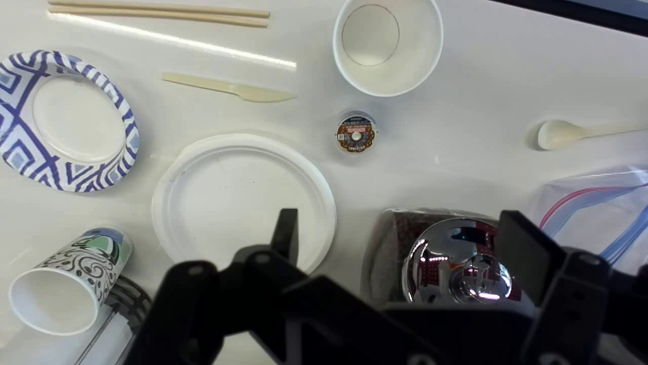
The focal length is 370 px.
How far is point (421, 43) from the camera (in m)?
0.33
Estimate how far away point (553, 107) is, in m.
0.43
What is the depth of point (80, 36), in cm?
39.1
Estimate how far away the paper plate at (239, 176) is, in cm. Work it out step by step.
Actual span ≈ 21.8 cm
Edge pixels: (153, 199), (334, 205)
Apparent span = √((334 - 153)² + (205 - 199)²) = 181 px
Depth = focal length · actual span / apparent span = 370 · 21.8 / 181 = 44.6 cm
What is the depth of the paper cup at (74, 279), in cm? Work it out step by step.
Actual span ≈ 8.0 cm
Edge pixels: (56, 252), (97, 314)
Apparent span = √((97 - 56)² + (314 - 252)²) = 74 px
Depth = focal length · actual span / apparent span = 370 · 8.0 / 74 = 40.0 cm
